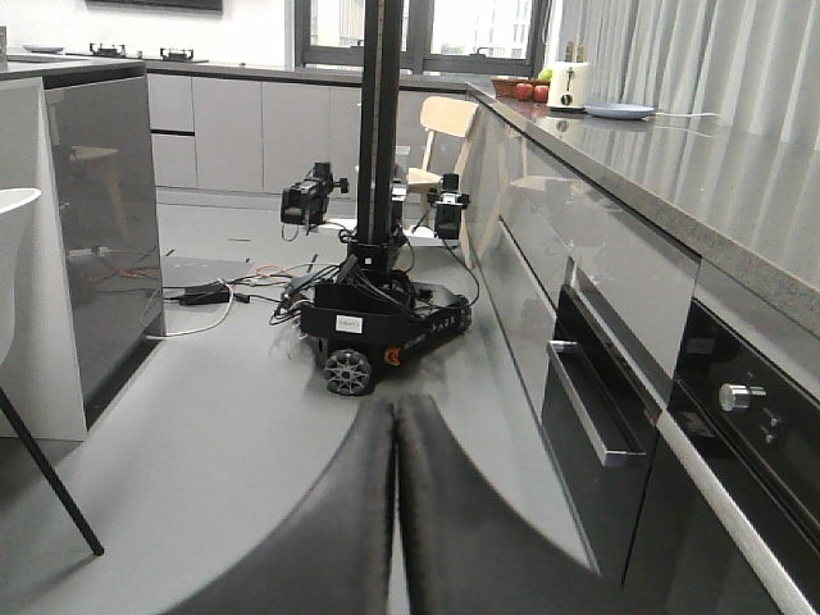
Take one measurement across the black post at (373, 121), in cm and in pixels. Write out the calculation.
Physical span: about 10.7 cm
Endpoints: (362, 121), (395, 123)
Span in pixels = sqrt((395 - 362)^2 + (123 - 121)^2) = 33 px
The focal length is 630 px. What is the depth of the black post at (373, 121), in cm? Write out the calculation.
Distance = focal length * physical span / span in pixels = 630 * 10.7 / 33 = 204.3 cm
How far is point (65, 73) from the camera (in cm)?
148.0
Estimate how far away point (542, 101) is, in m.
2.44
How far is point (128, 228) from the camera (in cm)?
189.6
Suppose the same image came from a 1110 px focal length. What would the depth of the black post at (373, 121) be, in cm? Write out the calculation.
Distance = focal length * physical span / span in pixels = 1110 * 10.7 / 33 = 359.9 cm
